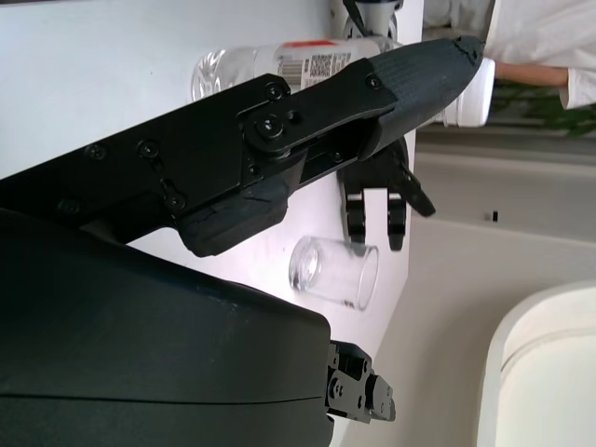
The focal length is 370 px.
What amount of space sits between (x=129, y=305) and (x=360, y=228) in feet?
1.46

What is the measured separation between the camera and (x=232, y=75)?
0.719 feet

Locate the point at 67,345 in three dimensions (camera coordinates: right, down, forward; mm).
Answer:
(-31, 16, 47)

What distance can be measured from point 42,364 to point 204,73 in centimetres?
21.3

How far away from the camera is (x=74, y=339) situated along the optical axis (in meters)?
0.05

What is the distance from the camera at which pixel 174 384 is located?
59 mm

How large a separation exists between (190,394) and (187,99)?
201mm

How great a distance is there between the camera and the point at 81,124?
17.2cm

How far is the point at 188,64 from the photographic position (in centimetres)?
22.0

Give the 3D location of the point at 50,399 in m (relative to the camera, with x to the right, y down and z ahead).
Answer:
(-0.032, 0.022, 0.045)

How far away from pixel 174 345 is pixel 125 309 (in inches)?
0.41

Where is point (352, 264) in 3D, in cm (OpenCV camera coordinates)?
(4.8, 4.1, 37.9)

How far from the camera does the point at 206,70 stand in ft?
0.73

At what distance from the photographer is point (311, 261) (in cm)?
38.4

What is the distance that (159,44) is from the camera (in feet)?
0.66

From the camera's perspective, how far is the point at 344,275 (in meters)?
0.38

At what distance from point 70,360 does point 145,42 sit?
0.632ft
